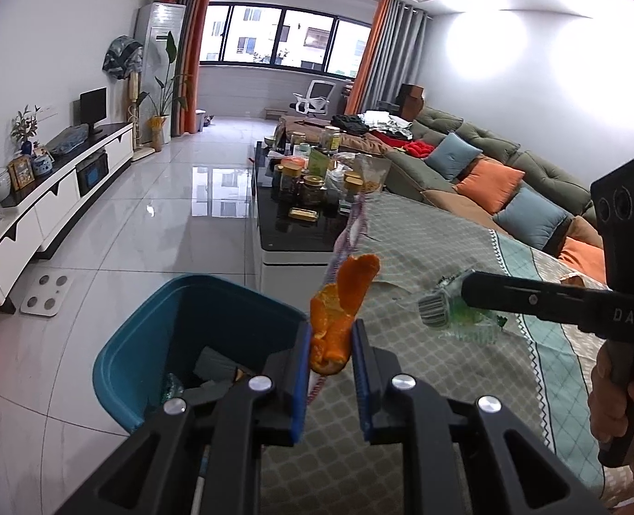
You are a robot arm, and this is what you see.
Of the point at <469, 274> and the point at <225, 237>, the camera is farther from the point at <225, 237>.
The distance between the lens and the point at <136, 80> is six feet.
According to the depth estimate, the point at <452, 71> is eight feet from the camera.
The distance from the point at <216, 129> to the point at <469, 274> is thirteen feet.
